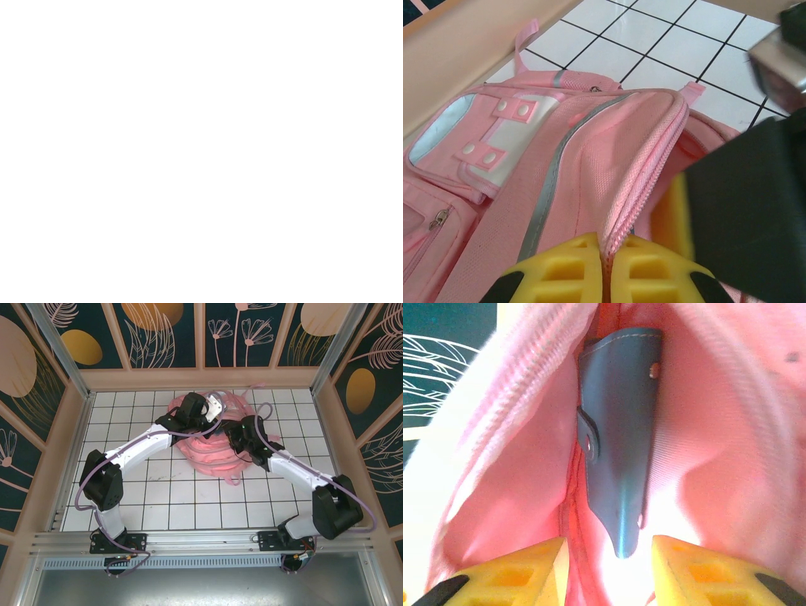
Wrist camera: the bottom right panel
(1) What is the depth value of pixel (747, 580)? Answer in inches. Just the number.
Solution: 2.3
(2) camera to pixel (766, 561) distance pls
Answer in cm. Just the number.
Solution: 6.9
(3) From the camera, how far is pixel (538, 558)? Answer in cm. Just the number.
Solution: 7.3
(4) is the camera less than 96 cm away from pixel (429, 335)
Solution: Yep.
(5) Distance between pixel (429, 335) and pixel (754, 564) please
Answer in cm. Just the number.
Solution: 50.0
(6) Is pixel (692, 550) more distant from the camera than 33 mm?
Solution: Yep.
